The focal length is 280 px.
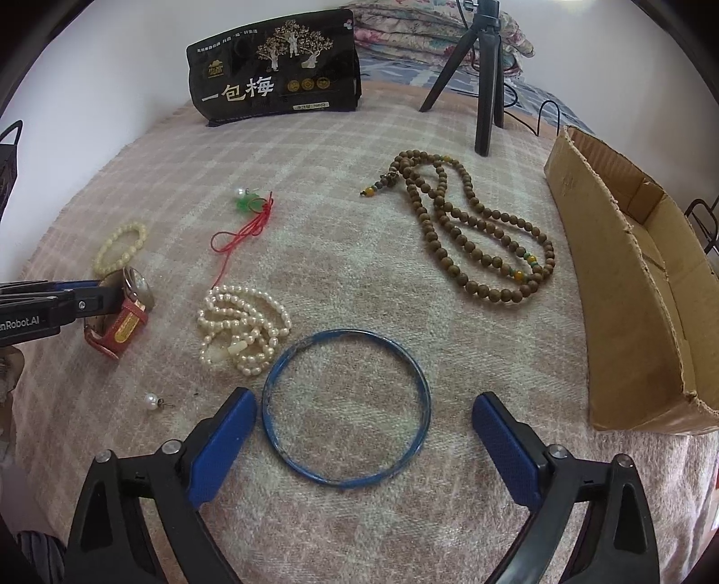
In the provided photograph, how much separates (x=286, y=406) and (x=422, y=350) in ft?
0.212

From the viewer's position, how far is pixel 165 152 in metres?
0.255

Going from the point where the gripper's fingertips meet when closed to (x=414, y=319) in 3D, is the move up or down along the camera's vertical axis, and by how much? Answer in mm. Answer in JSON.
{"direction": "up", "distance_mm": 33}

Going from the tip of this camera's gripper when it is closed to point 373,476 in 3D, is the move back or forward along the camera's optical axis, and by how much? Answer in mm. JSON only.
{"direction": "back", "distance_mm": 36}

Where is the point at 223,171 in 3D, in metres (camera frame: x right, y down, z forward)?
(-0.127, -0.129, 0.207)

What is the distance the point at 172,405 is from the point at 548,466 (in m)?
0.154

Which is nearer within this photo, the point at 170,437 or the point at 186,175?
the point at 170,437

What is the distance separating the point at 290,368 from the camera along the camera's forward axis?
4.63 inches

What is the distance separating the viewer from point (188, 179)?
0.206m

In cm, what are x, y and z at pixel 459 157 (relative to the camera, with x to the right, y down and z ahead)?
(9.2, -14.5, 21.8)

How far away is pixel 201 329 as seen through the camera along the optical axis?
0.128 m

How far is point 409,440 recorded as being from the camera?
0.335ft

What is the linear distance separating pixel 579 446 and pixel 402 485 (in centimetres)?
9.1

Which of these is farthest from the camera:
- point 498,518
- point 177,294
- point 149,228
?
point 149,228

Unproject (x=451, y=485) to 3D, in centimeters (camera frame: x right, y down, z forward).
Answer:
(3.6, 7.0, 9.1)

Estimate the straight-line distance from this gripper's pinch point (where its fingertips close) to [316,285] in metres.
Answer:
0.057

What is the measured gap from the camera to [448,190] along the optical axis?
0.613ft

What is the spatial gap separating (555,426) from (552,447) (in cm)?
5.0

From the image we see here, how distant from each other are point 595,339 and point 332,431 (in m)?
0.143

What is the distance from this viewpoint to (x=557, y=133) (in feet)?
1.041

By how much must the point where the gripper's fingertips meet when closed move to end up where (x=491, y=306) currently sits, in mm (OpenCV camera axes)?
(67, -40, 4)

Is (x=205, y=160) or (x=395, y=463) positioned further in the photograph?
(x=205, y=160)

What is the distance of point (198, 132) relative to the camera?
0.280 meters

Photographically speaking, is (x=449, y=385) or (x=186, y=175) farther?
(x=186, y=175)

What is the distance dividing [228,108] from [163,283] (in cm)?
29.8

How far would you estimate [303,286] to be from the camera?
0.140m

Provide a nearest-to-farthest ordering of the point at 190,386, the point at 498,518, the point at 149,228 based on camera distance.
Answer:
the point at 498,518 < the point at 190,386 < the point at 149,228
